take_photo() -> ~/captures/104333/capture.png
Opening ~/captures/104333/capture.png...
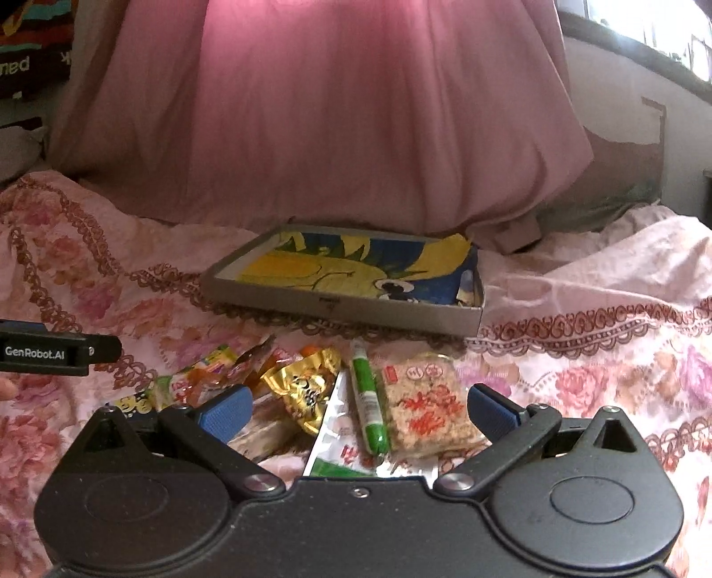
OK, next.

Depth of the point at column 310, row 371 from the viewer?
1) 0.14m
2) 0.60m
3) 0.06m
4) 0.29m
4
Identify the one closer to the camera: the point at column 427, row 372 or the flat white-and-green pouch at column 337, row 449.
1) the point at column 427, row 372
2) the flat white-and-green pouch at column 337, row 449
2
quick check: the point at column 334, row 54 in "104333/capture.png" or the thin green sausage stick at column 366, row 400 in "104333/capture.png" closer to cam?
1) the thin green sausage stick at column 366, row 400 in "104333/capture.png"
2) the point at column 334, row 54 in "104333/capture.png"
1
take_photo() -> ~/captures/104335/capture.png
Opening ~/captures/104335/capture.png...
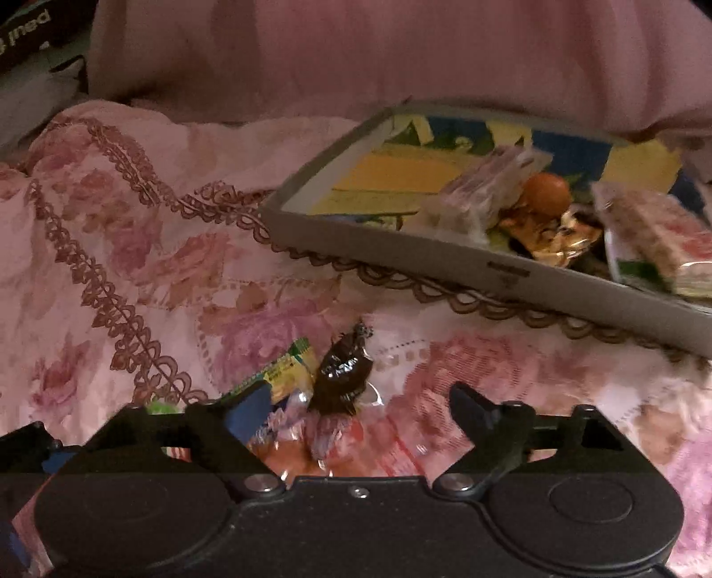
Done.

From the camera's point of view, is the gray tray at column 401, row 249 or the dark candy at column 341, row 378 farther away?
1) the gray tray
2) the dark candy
1
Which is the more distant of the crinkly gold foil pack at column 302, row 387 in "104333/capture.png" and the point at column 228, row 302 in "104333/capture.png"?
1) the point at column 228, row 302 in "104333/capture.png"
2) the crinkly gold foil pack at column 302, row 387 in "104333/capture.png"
1
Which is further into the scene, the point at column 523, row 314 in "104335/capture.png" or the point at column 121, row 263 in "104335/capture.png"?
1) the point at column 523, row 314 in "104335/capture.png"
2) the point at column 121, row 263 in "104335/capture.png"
2
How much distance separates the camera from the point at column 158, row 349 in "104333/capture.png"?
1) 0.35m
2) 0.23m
1
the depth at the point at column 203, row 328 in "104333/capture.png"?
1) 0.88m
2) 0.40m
2
